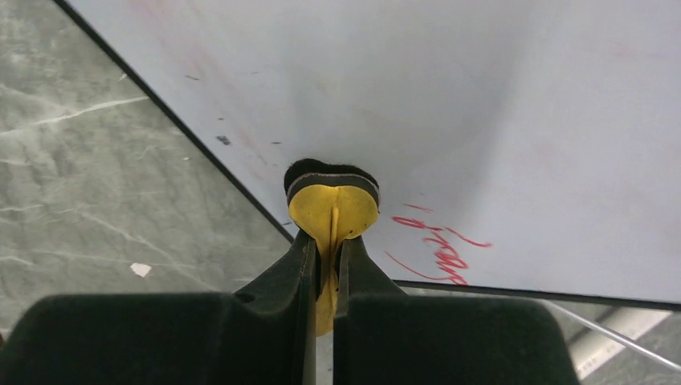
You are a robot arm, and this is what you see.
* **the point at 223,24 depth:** 11.2 centimetres
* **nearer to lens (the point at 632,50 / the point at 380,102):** the point at 632,50
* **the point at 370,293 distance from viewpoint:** 8.1 centimetres
